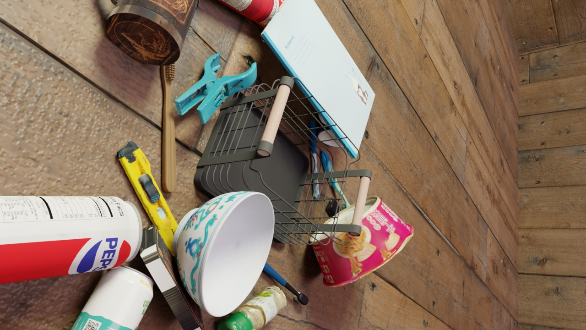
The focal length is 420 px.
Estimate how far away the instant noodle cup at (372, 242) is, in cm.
70.9
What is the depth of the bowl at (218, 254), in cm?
48.8
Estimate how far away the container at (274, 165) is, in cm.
60.1
